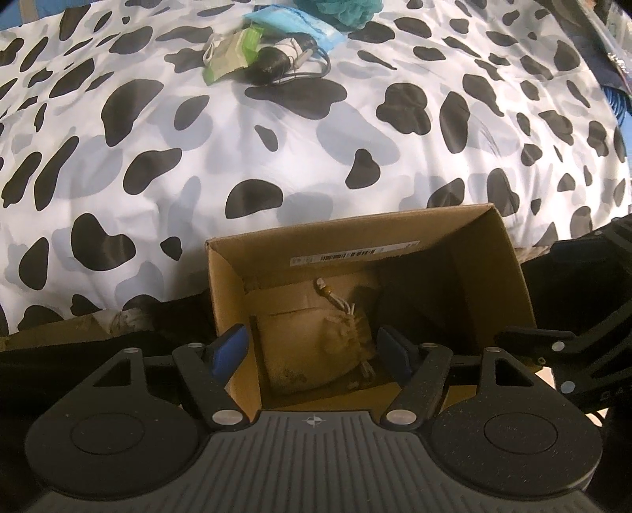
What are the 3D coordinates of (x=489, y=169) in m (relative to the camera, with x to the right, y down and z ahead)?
(0.211, -0.114, 0.294)

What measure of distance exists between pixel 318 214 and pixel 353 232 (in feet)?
0.14

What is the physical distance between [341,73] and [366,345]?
1.067 ft

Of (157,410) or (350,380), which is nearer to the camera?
(157,410)

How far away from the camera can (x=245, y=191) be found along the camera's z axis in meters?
0.24

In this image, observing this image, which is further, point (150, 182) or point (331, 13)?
point (331, 13)

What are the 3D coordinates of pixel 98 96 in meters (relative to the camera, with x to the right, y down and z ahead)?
(-0.257, -0.201, 0.236)

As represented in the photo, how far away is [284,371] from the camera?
0.32 m

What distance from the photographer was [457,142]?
0.947 feet

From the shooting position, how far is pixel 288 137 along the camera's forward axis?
25.6cm

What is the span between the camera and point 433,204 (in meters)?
0.29

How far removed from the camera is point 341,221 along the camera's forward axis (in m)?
0.22

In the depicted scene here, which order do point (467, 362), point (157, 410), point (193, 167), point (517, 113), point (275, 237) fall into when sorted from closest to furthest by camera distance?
point (157, 410)
point (467, 362)
point (275, 237)
point (193, 167)
point (517, 113)

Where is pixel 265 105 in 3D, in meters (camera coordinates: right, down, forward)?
(-0.048, -0.157, 0.260)

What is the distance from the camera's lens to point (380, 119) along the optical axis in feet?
0.90

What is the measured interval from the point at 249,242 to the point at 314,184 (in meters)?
0.09

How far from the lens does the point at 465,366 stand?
83mm

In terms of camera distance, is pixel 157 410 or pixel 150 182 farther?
pixel 150 182

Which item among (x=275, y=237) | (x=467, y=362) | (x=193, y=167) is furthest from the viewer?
(x=193, y=167)

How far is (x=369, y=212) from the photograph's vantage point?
270mm

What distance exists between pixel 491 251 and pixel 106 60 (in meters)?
0.56

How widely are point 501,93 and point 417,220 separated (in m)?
0.32

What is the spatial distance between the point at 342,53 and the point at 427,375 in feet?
1.27
